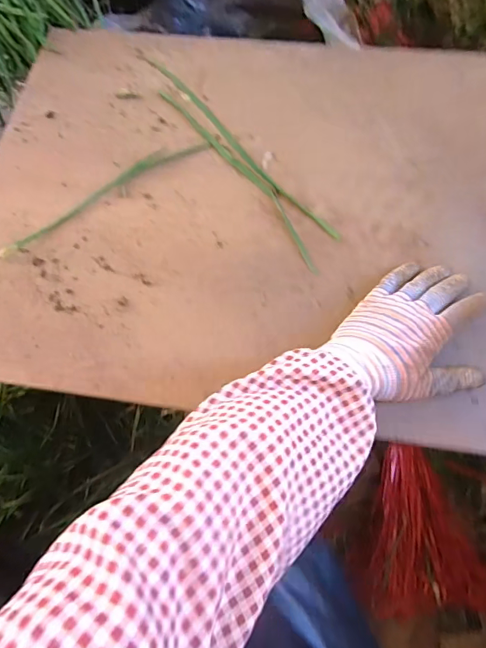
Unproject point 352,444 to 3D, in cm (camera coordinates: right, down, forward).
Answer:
(7.9, 8.7, 30.7)

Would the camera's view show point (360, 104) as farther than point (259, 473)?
Yes

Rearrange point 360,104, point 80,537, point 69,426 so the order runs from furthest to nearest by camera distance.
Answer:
point 69,426 > point 360,104 > point 80,537

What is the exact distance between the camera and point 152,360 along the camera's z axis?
0.406 meters

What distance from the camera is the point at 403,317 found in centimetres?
37.0

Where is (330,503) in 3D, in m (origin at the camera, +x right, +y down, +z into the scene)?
(0.059, 0.121, 0.287)

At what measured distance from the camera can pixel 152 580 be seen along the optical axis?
19.9 cm

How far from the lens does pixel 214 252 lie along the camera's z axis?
0.441m

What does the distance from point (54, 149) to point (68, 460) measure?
18.37 inches

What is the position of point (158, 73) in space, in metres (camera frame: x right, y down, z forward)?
(-0.109, -0.322, 0.528)

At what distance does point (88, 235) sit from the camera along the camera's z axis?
45.5cm

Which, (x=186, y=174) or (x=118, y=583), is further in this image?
(x=186, y=174)

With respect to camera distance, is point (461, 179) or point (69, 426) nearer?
point (461, 179)

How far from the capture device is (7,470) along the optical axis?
1.983ft

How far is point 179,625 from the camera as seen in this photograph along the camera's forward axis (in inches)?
7.98

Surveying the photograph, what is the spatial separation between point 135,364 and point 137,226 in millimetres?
156

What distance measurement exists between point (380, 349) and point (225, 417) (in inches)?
6.07

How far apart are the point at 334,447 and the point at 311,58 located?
498 millimetres

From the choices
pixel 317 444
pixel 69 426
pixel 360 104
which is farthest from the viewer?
pixel 69 426

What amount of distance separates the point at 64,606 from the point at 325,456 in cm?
17.4

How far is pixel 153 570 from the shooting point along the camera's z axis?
7.97 inches

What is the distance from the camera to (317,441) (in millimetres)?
291

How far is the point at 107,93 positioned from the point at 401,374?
1.587 feet
